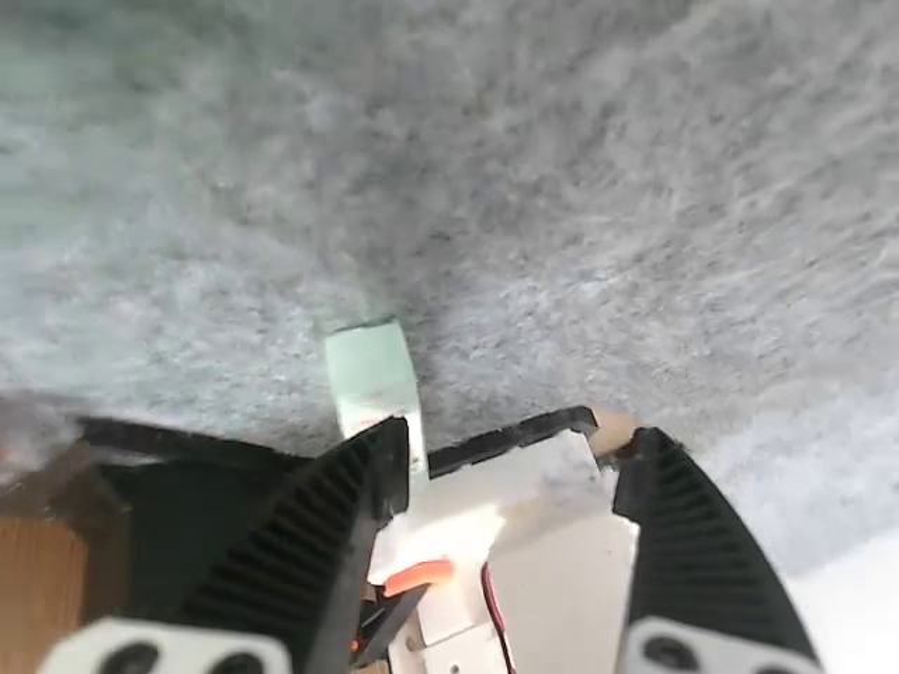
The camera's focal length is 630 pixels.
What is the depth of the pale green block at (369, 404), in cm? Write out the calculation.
Actual size ≈ 1.7 cm
Edge pixels: (336, 410), (418, 397)
Size in pixels = √((418 − 336)² + (410 − 397)²) = 83 px
Depth = focal length × actual size ÷ size in pixels = 630 × 1.7 ÷ 83 = 12.9 cm
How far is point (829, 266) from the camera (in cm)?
15.3
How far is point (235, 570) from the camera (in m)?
0.087
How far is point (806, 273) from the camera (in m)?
0.153
